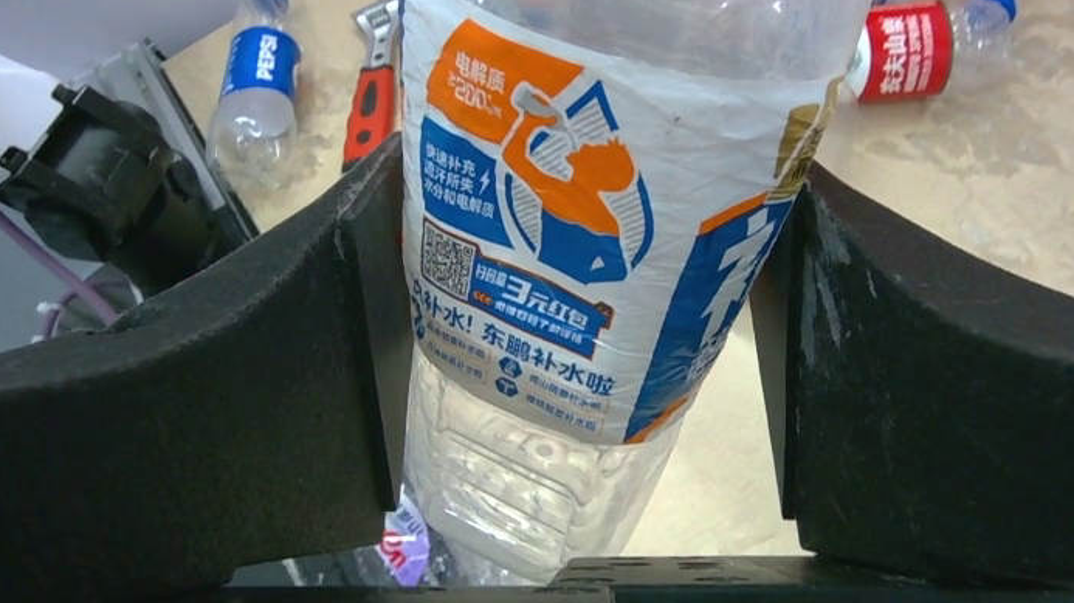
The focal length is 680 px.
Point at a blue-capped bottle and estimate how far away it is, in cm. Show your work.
Pixel: (251, 129)
Endpoints: (224, 80), (296, 89)
Size in the image = √((296 − 224)² + (89 − 80)²) = 73 px
Physical size ≈ 6.0 cm
Distance from the camera = focal length × physical size ÷ size in the image = 680 × 6.0 ÷ 73 = 55.9 cm
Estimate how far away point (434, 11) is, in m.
0.097
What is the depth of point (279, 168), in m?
0.591
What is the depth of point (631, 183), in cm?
9.8
